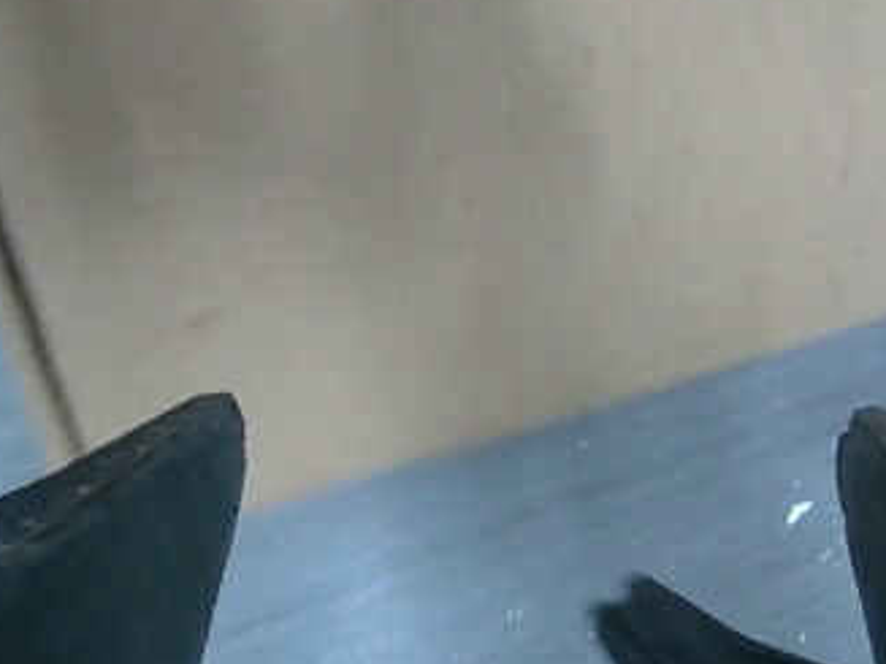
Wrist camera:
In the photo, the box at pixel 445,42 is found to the left of the gripper.
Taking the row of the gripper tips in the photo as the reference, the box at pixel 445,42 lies above it.
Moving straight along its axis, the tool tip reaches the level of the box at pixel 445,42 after 6.6 centimetres.
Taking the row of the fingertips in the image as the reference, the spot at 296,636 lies below it.
